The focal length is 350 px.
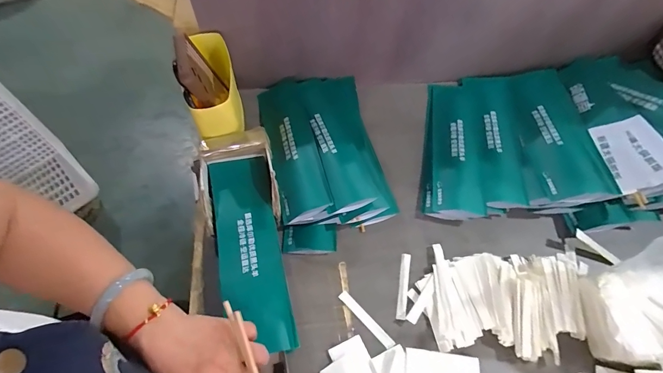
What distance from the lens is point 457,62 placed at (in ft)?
2.074

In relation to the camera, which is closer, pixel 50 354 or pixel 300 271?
pixel 50 354

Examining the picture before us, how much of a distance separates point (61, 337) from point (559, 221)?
612 millimetres

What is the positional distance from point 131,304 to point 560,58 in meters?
0.753

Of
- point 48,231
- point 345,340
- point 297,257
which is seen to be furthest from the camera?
point 297,257

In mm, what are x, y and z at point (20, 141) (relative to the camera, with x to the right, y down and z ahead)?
(-1052, -150, 1177)

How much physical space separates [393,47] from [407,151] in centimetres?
17.8

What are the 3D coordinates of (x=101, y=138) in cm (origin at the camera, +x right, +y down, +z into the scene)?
(-90.0, -18.7, 136.8)

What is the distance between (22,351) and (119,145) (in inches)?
53.48

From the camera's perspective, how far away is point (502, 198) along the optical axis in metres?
0.524

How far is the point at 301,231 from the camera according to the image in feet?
1.676

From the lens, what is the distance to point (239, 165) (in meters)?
0.542

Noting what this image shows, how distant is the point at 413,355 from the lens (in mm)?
428

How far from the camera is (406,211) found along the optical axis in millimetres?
539

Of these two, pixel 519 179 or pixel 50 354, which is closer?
pixel 50 354

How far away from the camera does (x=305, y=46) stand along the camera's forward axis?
58.8 cm

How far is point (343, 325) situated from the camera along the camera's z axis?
1.499ft

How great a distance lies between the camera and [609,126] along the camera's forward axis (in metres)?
0.552

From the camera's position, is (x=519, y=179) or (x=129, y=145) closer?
(x=519, y=179)

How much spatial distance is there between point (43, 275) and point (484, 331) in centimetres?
49.5

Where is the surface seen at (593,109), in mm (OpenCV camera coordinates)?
(423, -124, 580)

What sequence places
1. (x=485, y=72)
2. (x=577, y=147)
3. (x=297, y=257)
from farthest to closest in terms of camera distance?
(x=485, y=72) → (x=577, y=147) → (x=297, y=257)

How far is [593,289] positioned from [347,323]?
0.982ft
